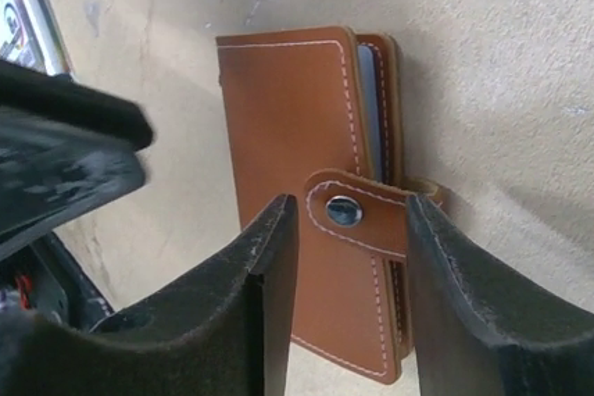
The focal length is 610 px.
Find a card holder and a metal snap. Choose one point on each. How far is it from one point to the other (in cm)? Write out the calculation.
Card holder: at (310, 154), depth ~ 17.7 cm
Metal snap: at (343, 209), depth ~ 16.3 cm
Difference in the image plane ~ 1.8 cm
Depth difference = 17.7 - 16.3 = 1.4 cm
Straight-line distance = sqrt(difference in the image plane**2 + depth difference**2) = sqrt(1.8**2 + 1.4**2) = 2.3 cm
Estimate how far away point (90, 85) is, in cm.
31.2
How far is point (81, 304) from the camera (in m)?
0.383
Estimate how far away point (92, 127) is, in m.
0.173
